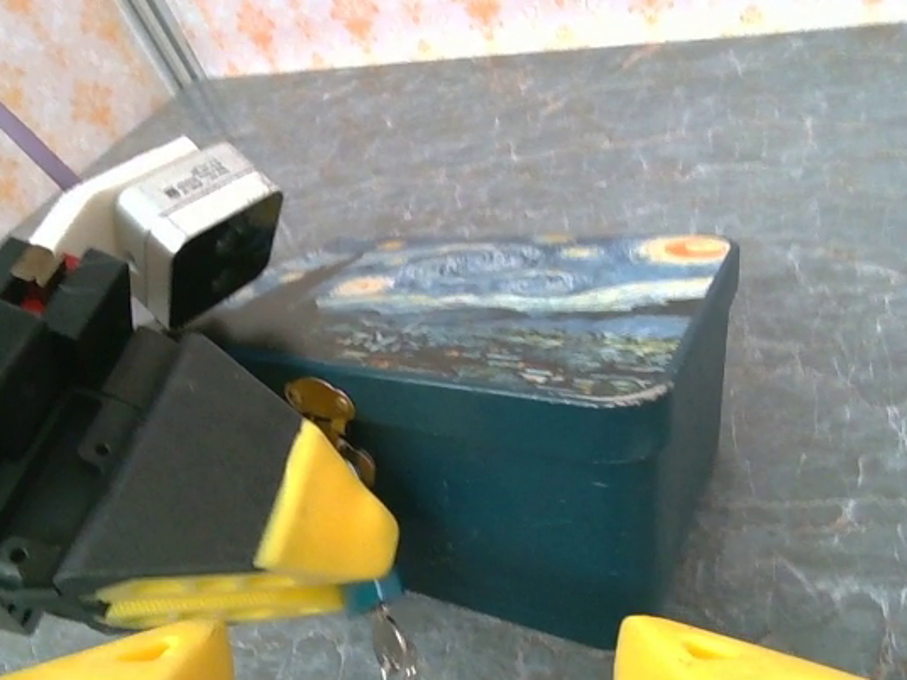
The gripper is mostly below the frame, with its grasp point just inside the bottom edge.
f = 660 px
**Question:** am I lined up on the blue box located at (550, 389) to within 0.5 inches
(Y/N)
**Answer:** N.

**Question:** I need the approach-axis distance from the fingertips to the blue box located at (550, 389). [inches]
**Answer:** The blue box located at (550, 389): 2.5 inches.

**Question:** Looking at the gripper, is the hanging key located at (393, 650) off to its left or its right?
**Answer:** Hmm, left.

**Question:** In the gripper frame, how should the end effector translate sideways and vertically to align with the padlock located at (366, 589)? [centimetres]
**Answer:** You'd move 1.4 centimetres left and 4.0 centimetres down.

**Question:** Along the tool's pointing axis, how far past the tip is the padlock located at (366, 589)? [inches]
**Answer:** 2.2 inches more.

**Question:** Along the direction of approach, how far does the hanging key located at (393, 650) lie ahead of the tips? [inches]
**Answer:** 4.2 inches in the pointing direction.

